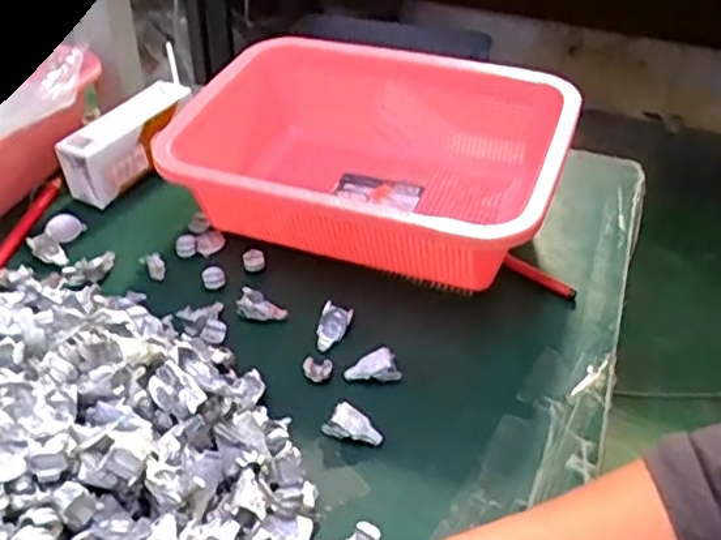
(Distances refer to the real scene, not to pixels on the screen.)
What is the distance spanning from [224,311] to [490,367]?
0.175 metres

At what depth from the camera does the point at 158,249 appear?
1.767ft

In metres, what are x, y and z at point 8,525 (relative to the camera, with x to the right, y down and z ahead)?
(-0.145, 0.105, 0.313)

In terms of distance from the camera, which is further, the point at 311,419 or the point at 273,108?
the point at 273,108

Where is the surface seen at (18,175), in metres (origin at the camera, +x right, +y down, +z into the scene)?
(-0.254, -0.071, 0.566)

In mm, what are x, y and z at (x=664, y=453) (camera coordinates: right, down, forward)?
(121, 73, 303)

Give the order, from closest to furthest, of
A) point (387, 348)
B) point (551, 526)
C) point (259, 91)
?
1. point (551, 526)
2. point (387, 348)
3. point (259, 91)

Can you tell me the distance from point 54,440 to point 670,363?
141.3 centimetres

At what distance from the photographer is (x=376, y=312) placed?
494mm

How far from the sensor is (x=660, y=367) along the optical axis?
1.535 metres

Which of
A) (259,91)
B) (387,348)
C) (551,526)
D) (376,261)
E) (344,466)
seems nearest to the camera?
(551,526)

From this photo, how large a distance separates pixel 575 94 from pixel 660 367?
116.6cm

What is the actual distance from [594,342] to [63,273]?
0.355m

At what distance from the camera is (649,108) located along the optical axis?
7.214 feet

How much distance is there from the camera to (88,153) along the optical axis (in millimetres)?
555

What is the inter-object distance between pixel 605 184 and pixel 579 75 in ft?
5.870

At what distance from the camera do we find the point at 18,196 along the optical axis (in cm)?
57.0

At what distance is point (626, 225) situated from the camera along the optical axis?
0.572 metres

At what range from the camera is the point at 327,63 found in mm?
598

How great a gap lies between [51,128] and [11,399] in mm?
306

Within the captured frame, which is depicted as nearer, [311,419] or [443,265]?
[311,419]

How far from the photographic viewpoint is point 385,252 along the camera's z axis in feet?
1.594

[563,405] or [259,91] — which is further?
[259,91]
